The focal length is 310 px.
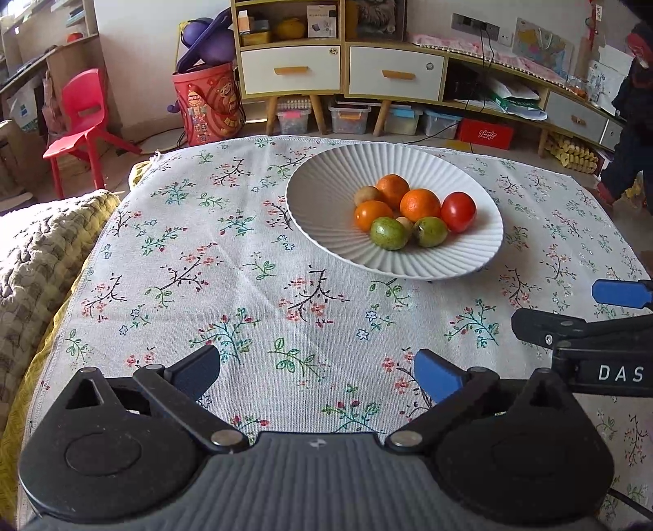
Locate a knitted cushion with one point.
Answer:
(41, 253)

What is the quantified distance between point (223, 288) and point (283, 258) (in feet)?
0.19

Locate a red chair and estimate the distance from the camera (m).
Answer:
(81, 122), 0.880 m

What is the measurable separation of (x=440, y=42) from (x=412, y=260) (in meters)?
1.14

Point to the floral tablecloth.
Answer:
(253,294)

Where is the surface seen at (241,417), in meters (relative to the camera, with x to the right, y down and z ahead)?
(-0.049, 0.089, 0.179)

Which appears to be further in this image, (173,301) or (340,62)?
(340,62)

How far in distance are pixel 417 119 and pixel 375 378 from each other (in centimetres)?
119.6

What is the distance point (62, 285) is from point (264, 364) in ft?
0.88

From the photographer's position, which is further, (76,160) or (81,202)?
(76,160)

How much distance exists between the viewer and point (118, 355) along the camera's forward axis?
20.0 cm

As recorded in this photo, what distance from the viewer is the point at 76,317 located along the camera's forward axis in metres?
0.22

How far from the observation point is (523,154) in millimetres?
1106

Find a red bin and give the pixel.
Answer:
(210, 104)

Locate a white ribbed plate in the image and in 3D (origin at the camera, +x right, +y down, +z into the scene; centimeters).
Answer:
(326, 192), at (0.9, -8.6, 29.2)

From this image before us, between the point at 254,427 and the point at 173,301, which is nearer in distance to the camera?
the point at 254,427

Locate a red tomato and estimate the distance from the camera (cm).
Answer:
(458, 212), 24.2 cm

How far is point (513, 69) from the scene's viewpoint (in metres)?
0.81

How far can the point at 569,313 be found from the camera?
222 millimetres

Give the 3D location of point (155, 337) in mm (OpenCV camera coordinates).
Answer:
(-127, 45, 213)

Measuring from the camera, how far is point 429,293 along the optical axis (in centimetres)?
23.9

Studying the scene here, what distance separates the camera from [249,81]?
917mm

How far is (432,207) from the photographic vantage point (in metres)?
0.26
